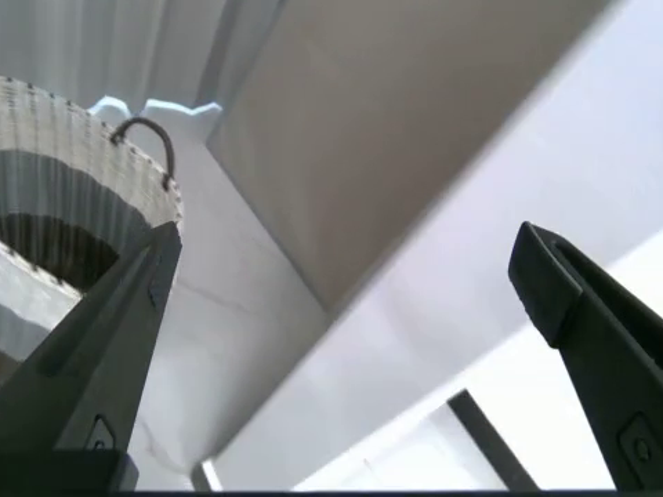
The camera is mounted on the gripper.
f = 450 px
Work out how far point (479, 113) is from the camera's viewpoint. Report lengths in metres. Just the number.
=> 1.02
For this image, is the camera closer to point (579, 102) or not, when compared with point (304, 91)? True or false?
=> true
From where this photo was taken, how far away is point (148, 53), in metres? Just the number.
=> 1.39
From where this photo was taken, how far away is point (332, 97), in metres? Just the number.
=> 1.28
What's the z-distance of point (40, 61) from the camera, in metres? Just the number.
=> 1.24
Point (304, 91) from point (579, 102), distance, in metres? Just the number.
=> 1.07
